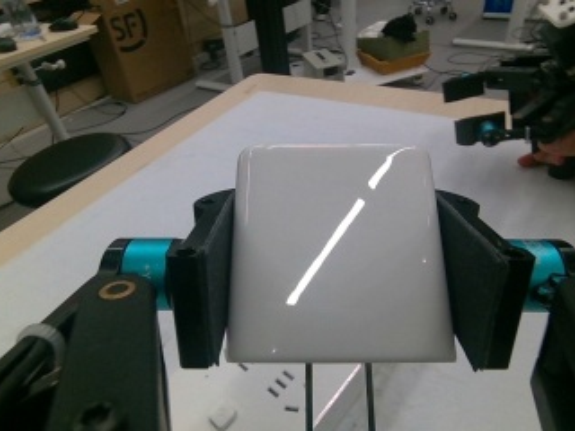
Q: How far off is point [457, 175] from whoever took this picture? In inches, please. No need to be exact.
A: Somewhere near 16 in.
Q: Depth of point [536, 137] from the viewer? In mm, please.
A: 327 mm or so.
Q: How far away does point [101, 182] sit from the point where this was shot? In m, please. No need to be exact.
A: I'd say 0.50 m.
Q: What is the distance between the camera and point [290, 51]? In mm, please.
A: About 2600 mm.
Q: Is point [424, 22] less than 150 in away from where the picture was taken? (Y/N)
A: Y
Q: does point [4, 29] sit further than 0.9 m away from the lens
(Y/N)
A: Y
